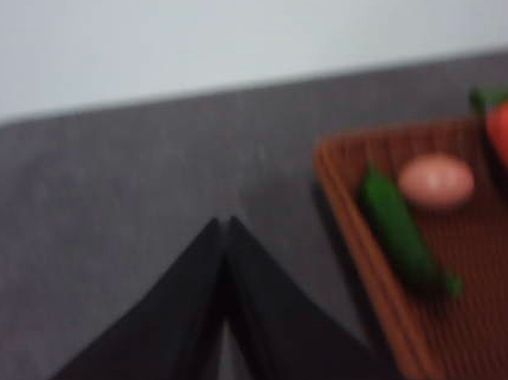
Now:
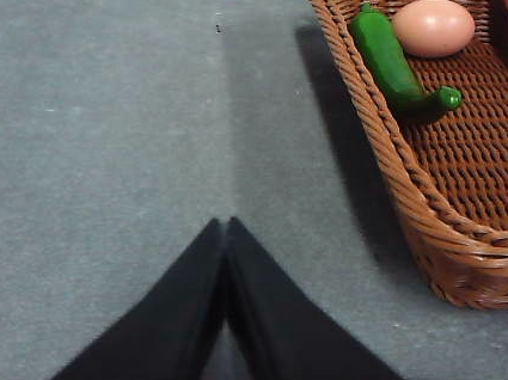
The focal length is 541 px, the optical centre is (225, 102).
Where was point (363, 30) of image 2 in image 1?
[371, 200]
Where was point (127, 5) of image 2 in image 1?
[158, 184]
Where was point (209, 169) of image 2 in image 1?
hidden
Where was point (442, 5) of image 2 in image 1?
[442, 161]
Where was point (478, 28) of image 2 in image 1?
[478, 177]
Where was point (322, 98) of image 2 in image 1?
[346, 267]
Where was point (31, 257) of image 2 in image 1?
out of view
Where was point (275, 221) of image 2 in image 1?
out of view
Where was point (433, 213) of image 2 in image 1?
out of view
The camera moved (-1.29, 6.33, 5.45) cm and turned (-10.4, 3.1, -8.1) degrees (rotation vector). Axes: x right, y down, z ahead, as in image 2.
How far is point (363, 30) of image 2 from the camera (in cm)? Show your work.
Match in image 1: (371, 200)
Lens distortion: small
Without the rotation = (371, 200) rotated by (10.4, -3.1, 8.1) degrees = (330, 117)
Parallax in y = 117 - 30 = 87 px
Pixels from centre = 117 - 102 = 15 px
Depth = (focal length * move down - pixels from centre * move ahead) / parallax = (541 * 6.33 - 15 * 5.45) / 87 = (3424.53 - 81.75) / 87 = 3342.78 / 87 = 38.4 cm
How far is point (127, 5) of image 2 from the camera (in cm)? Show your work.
Match in image 1: (158, 184)
Lens distortion: small
Without the rotation = (158, 184) rotated by (10.4, -3.1, 8.1) degrees = (125, 73)
Parallax in y = 73 - 5 = 68 px
Pixels from centre = 73 - 102 = -29 px
Depth = (focal length * move down - pixels from centre * move ahead) / parallax = (541 * 6.33 - (-29) * 5.45) / 68 = (3424.53 - (-158.05)) / 68 = 3582.58 / 68 = 52.7 cm
